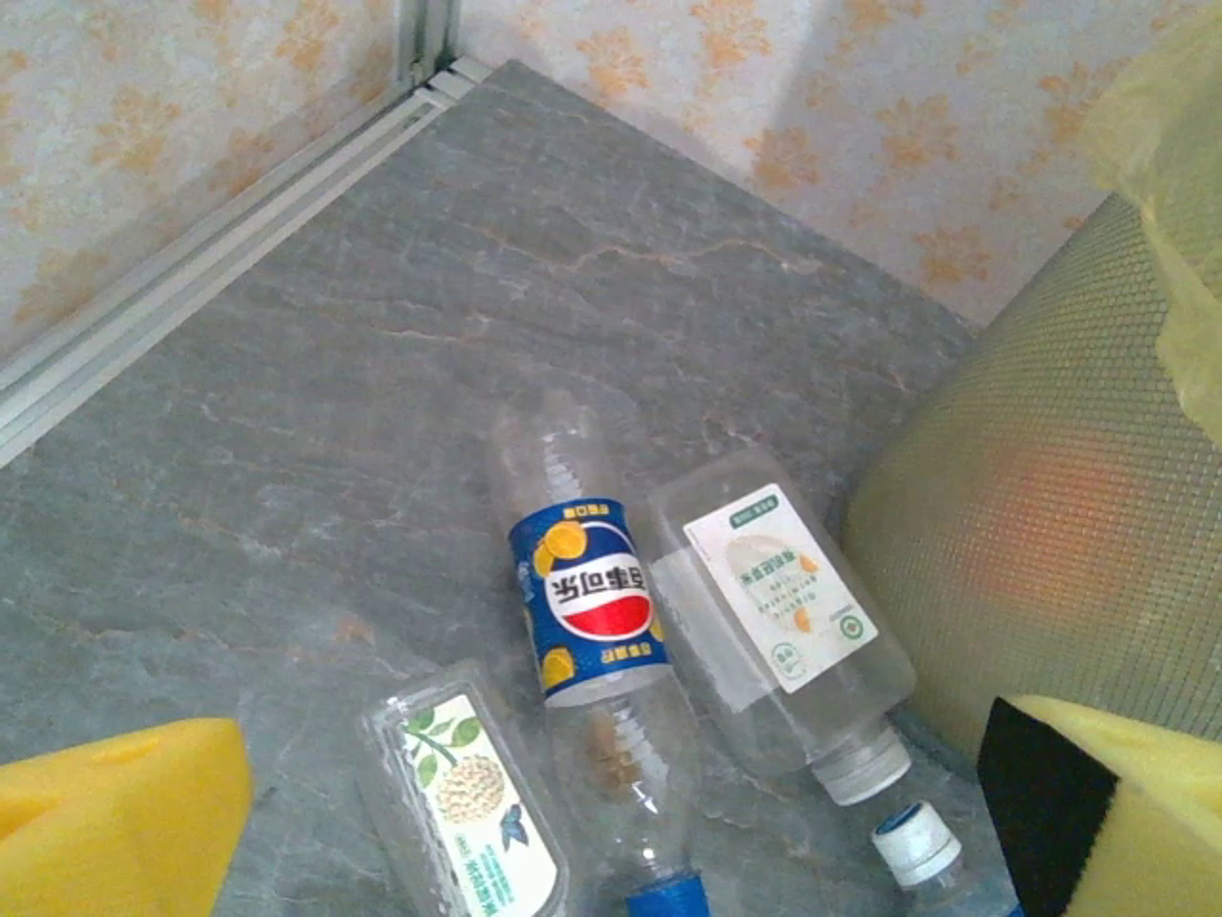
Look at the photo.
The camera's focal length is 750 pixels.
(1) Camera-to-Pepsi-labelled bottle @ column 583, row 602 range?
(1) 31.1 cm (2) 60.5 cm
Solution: 1
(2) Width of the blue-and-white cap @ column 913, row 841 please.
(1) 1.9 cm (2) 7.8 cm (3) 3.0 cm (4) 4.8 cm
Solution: 3
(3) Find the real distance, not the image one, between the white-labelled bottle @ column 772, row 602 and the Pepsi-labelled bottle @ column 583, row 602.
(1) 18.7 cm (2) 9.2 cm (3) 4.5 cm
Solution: 2
